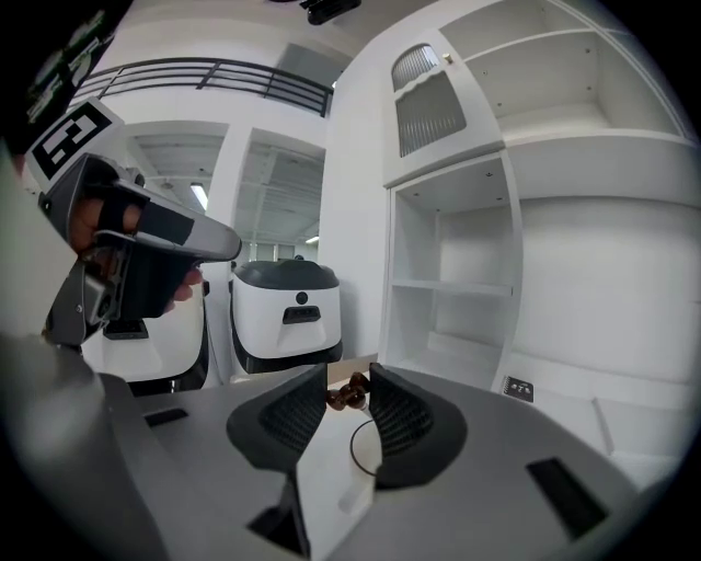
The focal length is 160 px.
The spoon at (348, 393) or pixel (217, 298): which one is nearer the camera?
The spoon at (348, 393) is nearer the lens.
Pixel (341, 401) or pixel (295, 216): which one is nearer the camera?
Pixel (341, 401) is nearer the lens.
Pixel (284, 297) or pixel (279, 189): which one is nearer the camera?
Pixel (284, 297) is nearer the lens.
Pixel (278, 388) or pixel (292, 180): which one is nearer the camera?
Pixel (278, 388) is nearer the lens.
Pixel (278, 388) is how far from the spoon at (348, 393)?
Straight line: 5 cm.
